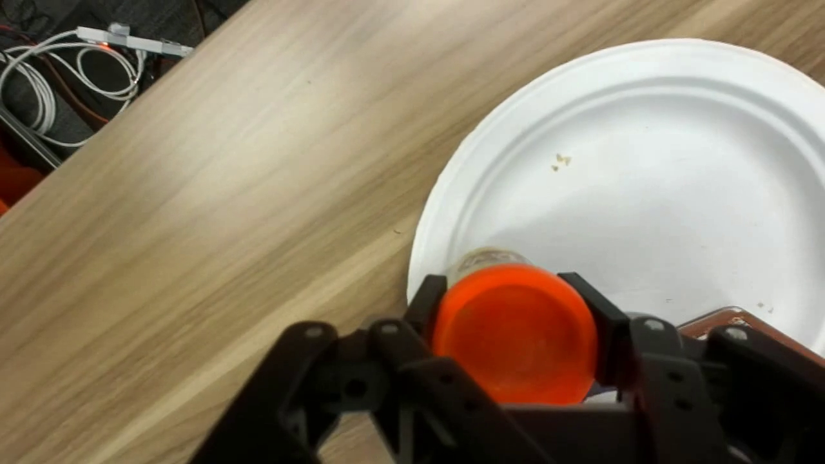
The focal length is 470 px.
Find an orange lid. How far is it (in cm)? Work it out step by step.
Position in the image: (515, 336)
Edge pixels: (434, 331), (597, 335)
Size in the image = sqrt((597 - 434)**2 + (335 - 331)**2) = 163 px
True size ~ 5.0 cm
Depth = focal length * true size / size in the image = 470 * 5.0 / 163 = 14.4 cm
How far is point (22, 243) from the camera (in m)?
0.237
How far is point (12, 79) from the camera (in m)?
1.257
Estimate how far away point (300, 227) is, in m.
0.231
